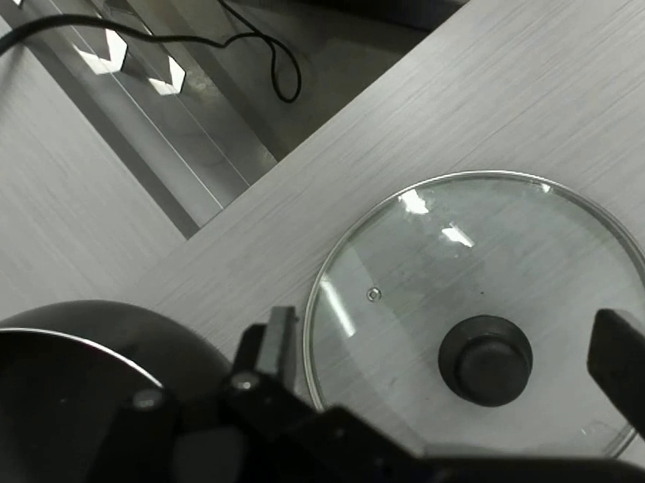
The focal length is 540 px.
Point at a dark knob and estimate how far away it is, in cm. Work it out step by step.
Position in the image: (484, 357)
Edges: (441, 344), (529, 374)
Apparent size = √((529 − 441)² + (374 − 344)²) = 93 px
True size ≈ 5.7 cm
Depth = focal length × true size / apparent size = 540 × 5.7 / 93 = 33.1 cm
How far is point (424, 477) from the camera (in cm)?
8.3
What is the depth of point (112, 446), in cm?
9.5
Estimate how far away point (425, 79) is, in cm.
36.2
